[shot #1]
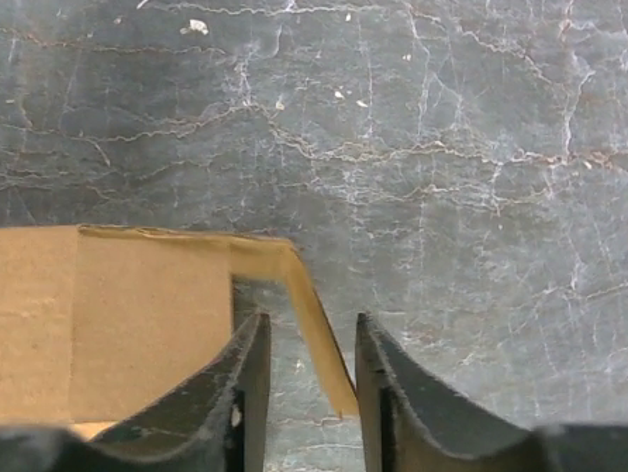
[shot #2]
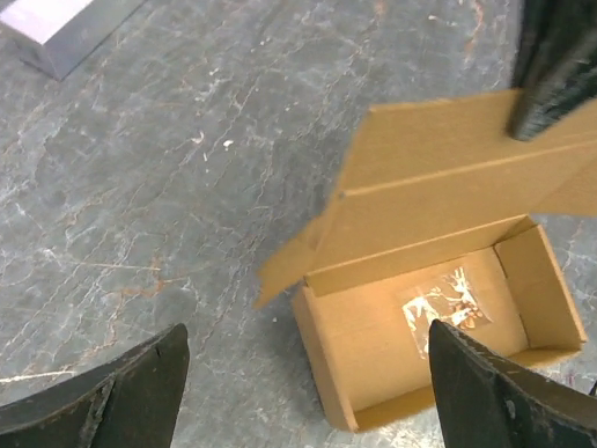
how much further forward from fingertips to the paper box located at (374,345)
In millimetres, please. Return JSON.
{"result_mm": 92}
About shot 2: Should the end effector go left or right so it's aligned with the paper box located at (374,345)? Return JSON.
{"result": "right"}
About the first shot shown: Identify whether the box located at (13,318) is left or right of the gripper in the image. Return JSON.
{"result": "left"}
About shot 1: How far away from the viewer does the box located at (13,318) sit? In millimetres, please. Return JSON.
{"result_mm": 132}
